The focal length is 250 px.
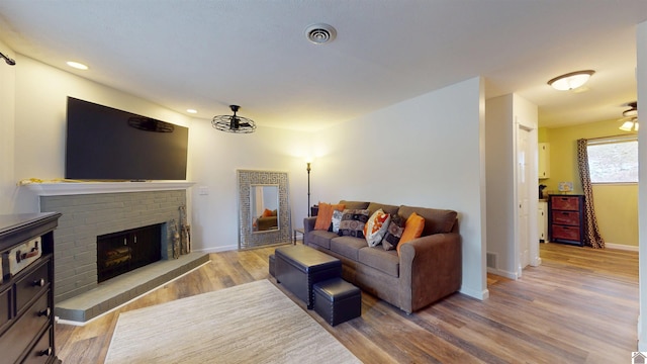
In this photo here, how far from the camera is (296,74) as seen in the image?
257 centimetres

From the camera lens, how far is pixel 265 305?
8.43ft

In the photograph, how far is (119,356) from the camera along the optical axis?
1.83 m

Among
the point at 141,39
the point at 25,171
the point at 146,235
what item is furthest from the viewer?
the point at 146,235

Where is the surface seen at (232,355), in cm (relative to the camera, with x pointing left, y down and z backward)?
(69, 130, -184)

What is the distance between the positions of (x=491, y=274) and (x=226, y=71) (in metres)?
4.15

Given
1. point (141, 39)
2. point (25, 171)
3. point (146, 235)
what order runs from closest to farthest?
point (141, 39) → point (25, 171) → point (146, 235)

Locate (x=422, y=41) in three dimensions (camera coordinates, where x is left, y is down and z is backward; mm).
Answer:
(-795, -1129, -1984)

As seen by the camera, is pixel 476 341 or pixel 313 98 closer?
pixel 476 341

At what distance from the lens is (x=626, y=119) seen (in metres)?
4.34

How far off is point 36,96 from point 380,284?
3.87 meters

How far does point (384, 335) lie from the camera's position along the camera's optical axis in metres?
2.07

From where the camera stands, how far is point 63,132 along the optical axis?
101 inches

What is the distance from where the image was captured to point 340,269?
2.60 m

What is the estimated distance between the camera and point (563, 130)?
5238mm

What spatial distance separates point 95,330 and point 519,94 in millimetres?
5338

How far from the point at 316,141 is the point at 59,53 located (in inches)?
159

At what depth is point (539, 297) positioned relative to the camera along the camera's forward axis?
2693 mm

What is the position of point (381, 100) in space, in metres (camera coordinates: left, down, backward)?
(-0.82, -1.14, -3.46)

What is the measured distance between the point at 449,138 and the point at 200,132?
3.99 m

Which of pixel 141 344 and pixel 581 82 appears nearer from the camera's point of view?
pixel 141 344

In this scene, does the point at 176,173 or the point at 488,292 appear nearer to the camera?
the point at 488,292

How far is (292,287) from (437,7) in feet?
9.17
